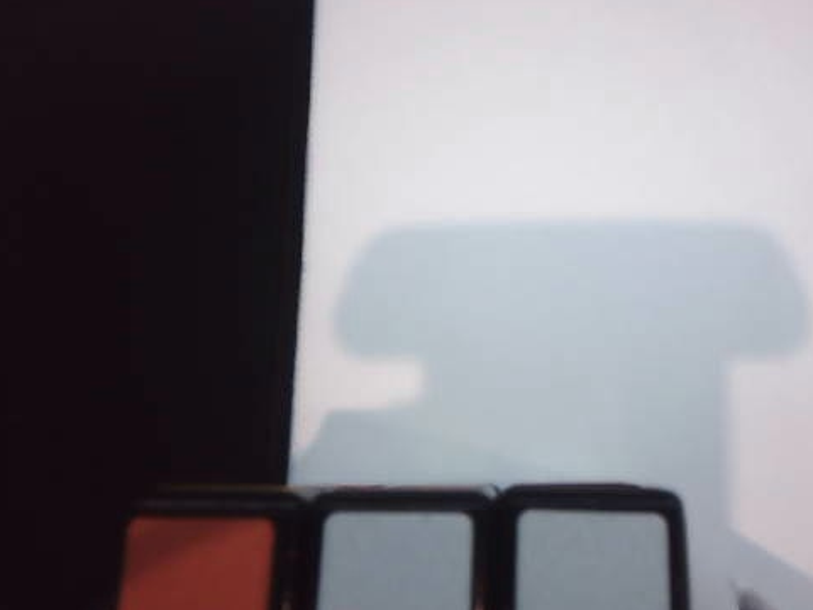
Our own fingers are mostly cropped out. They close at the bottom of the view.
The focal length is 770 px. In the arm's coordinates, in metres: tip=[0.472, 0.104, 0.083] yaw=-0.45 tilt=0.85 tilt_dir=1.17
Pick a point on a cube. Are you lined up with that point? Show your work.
Cube: at (403, 588)
Going straight down, the gripper lands at: (433, 590)
Gap right in the picture ≈ 0.000 m
Gap up in the picture ≈ 0.001 m
Picture right, in the arm's axes = (cos(yaw), sin(yaw)) = (cos(-0.45), sin(-0.45)) = (0.900, -0.435)
Picture up, in the arm's axes = (-sin(yaw), cos(yaw)) = (0.435, 0.900)
Move = gap right × picture right + gap up × picture up = 0.000 × (0.900, -0.435) + 0.001 × (0.435, 0.900) = (0.000, 0.001) m
Target = tip + move = (0.472, 0.104) + (0.000, 0.001) = (0.472, 0.105) m
Distance to move = √(0.000² + 0.001²) = 0.001 m
Lined up (within 0.02 m)? 0.001 < 0.02, so yes
